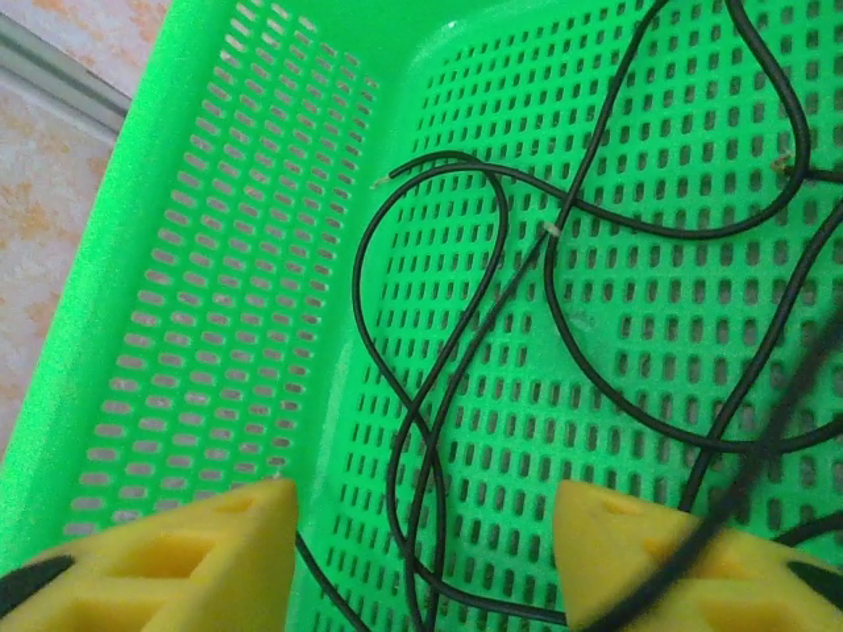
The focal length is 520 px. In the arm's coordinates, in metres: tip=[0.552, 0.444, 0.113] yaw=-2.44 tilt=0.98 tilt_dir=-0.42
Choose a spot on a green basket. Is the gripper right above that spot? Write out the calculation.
Green basket: pixel (206, 368)
Spot straight below the gripper: (567, 512)
Offset right in the image ≈ -0.105 m
Offset up in the image ≈ 0.048 m
Image right, in the arm's axes = (cos(yaw), sin(yaw)) = (cos(-2.44), sin(-2.44)) = (-0.764, -0.645)
Image up, in the arm's axes = (-sin(yaw), cos(yaw)) = (0.645, -0.764)
Move = offset right * image right + offset up * image up = -0.105 * (-0.764, -0.645) + 0.048 * (0.645, -0.764) = (0.111, 0.031) m
New position = tip + move = (0.552, 0.444) + (0.111, 0.031) = (0.663, 0.475) m
Distance to move = sqrt(0.111^2 + 0.031^2) = 0.115 m
Lined up (within 0.02 m)? 0.115 >= 0.02, so no
